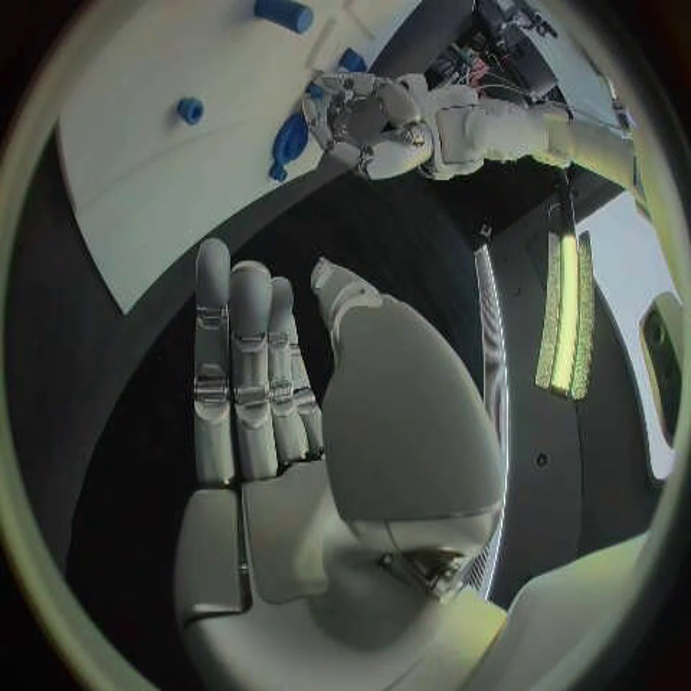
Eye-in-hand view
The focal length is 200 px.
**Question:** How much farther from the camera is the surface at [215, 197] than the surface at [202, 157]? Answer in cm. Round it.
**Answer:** 5 cm

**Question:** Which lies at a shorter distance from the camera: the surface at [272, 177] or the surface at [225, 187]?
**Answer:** the surface at [225, 187]

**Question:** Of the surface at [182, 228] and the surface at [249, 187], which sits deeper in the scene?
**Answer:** the surface at [249, 187]

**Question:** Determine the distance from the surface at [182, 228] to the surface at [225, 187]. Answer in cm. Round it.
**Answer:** 6 cm

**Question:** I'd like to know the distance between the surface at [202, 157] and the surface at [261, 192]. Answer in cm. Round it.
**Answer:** 14 cm

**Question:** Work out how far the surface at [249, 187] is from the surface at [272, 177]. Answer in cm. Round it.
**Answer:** 4 cm

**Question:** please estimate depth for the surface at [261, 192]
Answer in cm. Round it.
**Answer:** 24 cm

